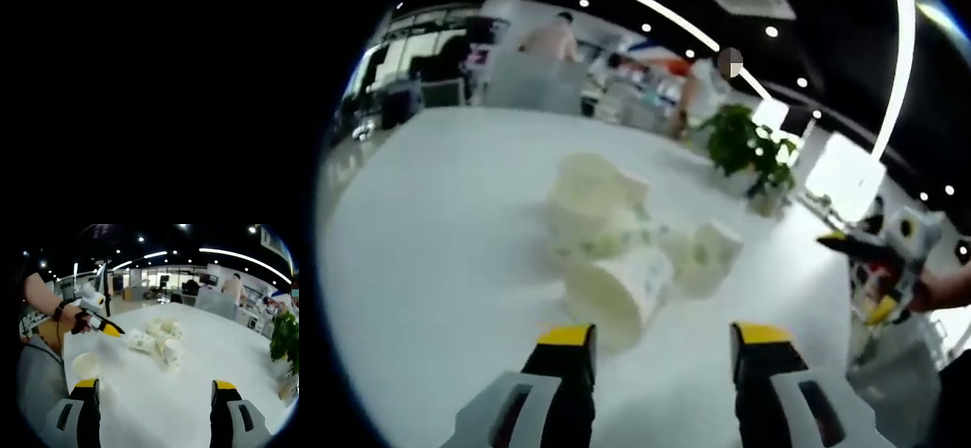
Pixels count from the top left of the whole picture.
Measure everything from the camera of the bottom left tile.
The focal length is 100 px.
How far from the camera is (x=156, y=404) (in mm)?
184

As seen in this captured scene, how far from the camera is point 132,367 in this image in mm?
283

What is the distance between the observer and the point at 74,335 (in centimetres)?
42.5

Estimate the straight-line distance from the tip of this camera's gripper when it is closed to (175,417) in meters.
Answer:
0.120

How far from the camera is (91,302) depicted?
24.9 centimetres

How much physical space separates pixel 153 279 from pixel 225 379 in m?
6.096

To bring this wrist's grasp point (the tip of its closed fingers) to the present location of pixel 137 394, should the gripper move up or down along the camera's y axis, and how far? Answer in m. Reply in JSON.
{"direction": "down", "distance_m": 0.078}

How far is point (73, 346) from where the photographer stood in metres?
0.343

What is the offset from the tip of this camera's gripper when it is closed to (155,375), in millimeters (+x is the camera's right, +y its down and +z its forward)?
(-7, 49, 130)

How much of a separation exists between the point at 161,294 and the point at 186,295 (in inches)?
140.47

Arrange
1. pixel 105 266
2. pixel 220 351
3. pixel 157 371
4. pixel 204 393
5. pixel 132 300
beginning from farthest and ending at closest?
1. pixel 132 300
2. pixel 105 266
3. pixel 220 351
4. pixel 157 371
5. pixel 204 393

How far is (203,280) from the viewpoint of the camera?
7.466ft

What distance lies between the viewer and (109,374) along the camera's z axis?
0.818 feet

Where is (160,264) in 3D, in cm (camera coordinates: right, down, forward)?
(33.8, -439.1, 478.1)

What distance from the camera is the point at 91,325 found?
220 mm

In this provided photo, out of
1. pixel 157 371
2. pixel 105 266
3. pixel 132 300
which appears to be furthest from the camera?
pixel 132 300

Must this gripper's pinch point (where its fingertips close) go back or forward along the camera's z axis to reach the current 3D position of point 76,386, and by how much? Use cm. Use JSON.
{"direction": "back", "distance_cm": 5.9}

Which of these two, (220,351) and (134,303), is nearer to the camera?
(220,351)

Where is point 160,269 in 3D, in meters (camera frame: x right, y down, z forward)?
(0.365, -4.094, 4.915)

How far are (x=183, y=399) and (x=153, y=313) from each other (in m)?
0.664

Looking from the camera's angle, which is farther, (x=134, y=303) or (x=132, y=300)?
(x=132, y=300)

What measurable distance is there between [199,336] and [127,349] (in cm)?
33.9

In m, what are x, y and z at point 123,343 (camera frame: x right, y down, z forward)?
(-0.126, 0.024, 0.385)

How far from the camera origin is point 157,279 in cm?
512.2

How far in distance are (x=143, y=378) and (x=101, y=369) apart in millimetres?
132

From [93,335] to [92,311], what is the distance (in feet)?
0.690

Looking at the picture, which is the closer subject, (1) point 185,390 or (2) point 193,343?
(1) point 185,390
